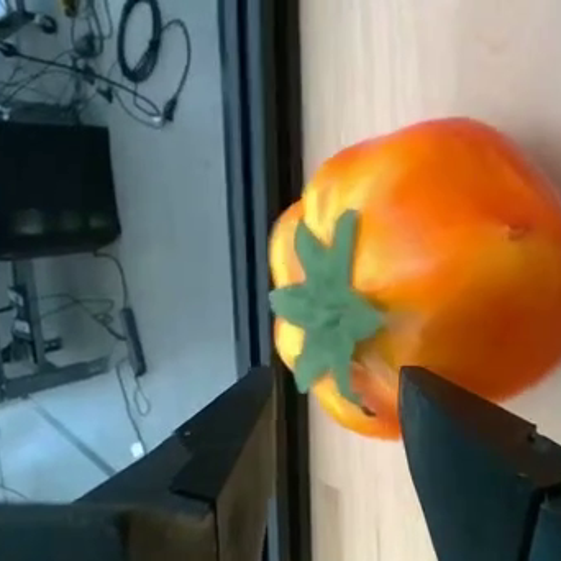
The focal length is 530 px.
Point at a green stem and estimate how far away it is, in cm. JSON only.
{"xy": [330, 309], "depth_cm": 11.6}
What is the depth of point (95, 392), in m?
2.649
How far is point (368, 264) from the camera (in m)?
0.111
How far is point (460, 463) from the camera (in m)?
0.081
